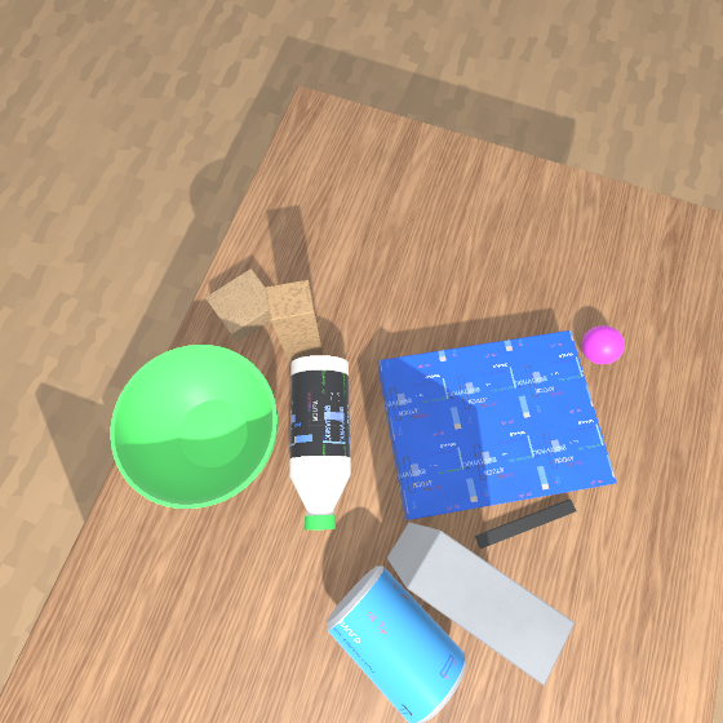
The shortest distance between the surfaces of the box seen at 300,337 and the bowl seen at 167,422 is 1.3 inches.
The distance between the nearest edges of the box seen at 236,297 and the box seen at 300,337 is 1.2 inches.
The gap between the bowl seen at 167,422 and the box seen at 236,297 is 1.4 inches.
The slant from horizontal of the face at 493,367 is 0 deg.
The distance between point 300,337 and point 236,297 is 4.6 inches.
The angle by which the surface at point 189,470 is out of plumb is 50 deg.
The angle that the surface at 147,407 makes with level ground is 59 deg.
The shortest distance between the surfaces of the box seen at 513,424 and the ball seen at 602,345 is 0.7 inches.
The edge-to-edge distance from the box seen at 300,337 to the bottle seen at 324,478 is 0.3 inches.
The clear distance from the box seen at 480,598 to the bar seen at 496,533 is 0.7 inches.
